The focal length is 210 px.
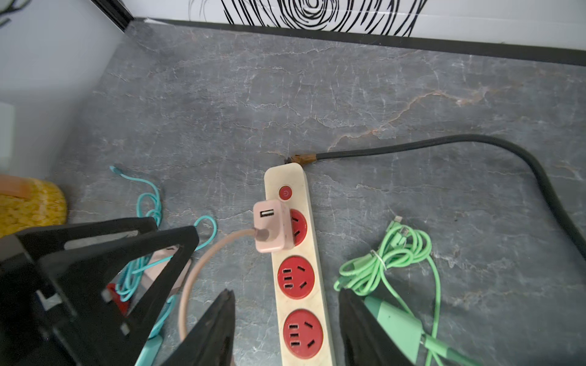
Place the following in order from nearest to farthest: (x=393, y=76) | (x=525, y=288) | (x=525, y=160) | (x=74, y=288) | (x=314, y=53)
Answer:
(x=74, y=288), (x=525, y=288), (x=525, y=160), (x=393, y=76), (x=314, y=53)

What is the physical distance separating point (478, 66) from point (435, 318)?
0.263 metres

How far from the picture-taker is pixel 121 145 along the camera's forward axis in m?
0.345

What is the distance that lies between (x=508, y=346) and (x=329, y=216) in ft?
0.591

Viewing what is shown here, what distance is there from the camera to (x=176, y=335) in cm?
24.5

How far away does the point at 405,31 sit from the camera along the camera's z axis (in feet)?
0.952

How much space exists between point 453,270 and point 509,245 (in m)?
0.053

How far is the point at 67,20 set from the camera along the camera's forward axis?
0.392m

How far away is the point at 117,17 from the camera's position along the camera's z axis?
44.5cm

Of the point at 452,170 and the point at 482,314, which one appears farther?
the point at 452,170

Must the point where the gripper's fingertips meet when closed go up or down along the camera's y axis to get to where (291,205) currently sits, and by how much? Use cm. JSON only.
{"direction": "up", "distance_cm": 2.7}

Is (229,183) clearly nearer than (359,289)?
No

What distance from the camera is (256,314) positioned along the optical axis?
0.230m

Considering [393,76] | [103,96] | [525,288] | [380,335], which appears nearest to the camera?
[380,335]

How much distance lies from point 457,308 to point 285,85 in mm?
307

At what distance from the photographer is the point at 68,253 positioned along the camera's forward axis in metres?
0.095

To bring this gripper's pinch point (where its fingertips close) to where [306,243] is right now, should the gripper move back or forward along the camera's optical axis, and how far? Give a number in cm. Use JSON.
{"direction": "forward", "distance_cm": 11.3}

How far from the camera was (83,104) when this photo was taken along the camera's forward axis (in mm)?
429

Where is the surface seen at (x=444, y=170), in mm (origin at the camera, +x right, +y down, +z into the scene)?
(170, -12, 221)

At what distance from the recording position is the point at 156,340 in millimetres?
239

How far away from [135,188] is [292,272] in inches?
10.72

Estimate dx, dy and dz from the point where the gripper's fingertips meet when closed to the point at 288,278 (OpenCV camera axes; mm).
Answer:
(2, 38, 108)

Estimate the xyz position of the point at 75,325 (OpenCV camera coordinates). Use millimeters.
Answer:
(-94, 60, 92)

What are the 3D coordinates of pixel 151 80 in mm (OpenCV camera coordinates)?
(-242, -170, 367)

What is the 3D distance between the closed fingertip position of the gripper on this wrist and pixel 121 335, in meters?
0.090

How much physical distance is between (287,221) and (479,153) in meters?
0.215

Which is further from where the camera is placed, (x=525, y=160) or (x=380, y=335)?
(x=525, y=160)
